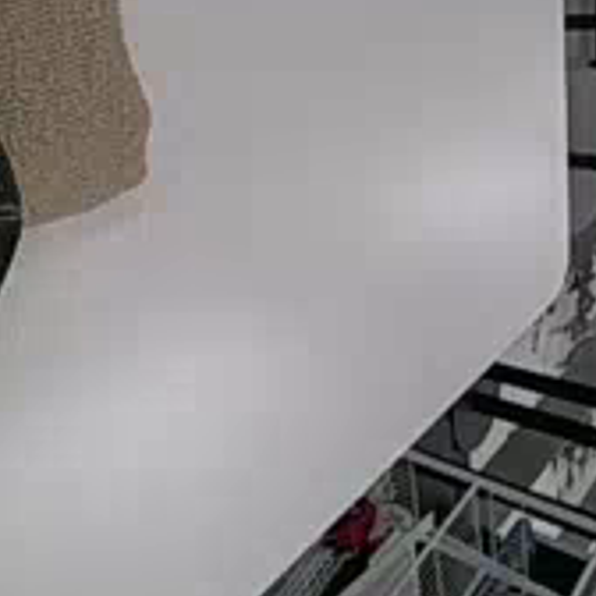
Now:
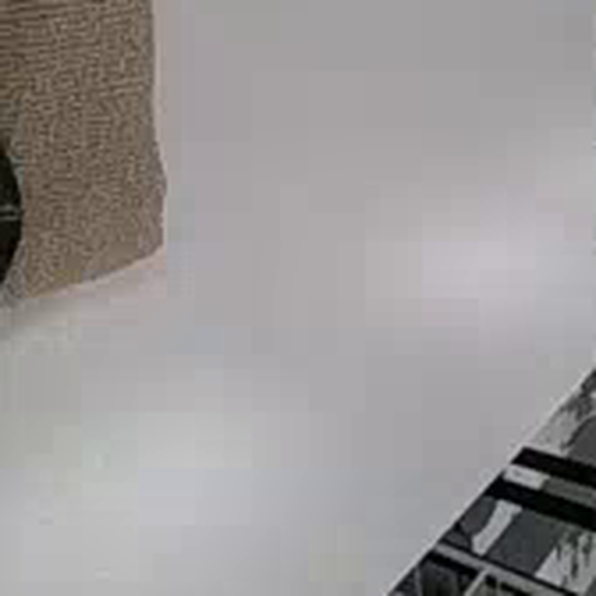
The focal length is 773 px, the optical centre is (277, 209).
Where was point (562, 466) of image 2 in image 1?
[555, 385]
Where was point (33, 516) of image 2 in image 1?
[23, 439]
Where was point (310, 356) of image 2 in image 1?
[271, 294]
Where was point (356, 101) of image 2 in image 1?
[308, 59]
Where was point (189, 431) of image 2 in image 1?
[160, 363]
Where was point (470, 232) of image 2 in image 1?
[427, 174]
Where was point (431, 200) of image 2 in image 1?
[386, 146]
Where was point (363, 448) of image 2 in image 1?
[326, 374]
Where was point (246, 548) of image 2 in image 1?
[218, 463]
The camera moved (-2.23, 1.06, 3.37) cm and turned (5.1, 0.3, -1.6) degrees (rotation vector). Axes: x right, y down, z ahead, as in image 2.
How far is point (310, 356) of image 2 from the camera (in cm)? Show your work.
In image 1: (271, 294)
Lens distortion: small
Corrected for the turn = (271, 294) rotated by (-5.1, -0.3, 1.6) degrees = (263, 364)
Parallax in x = 263 − 310 = -47 px
Pixels from centre = 263 − 277 = -14 px
Depth = (focal length × move right − pixels from centre × move ahead) / parallax = (773 × (-2.23) − (-14) × 3.37) / (-47) = (-1723.79 − (-47.18)) / (-47) = -1676.61 / (-47) = 35.7 cm
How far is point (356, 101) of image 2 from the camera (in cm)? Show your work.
In image 1: (308, 59)
Lens distortion: small
Corrected for the turn = (308, 59) rotated by (-5.1, -0.3, 1.6) degrees = (307, 130)
Parallax in x = 307 − 356 = -49 px
Pixels from centre = 307 − 277 = 30 px
Depth = (focal length × move right − pixels from centre × move ahead) / parallax = (773 × (-2.23) − 30 × 3.37) / (-49) = (-1723.79 − 101.1) / (-49) = -1824.89 / (-49) = 37.2 cm
